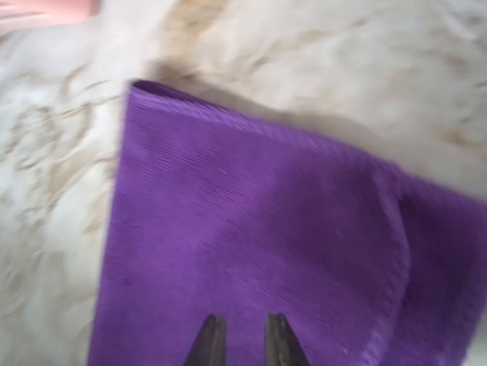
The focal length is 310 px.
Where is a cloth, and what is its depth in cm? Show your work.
Pixel: (260, 220)
Edge pixels: (104, 255), (480, 314)
Apparent size = √((480 - 104)² + (314 - 255)²) = 381 px
Physical size ≈ 16.4 cm
Depth = focal length × physical size / apparent size = 310 × 16.4 / 381 = 13.3 cm
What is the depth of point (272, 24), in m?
0.12
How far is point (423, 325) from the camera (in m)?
0.10
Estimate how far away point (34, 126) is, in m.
0.19
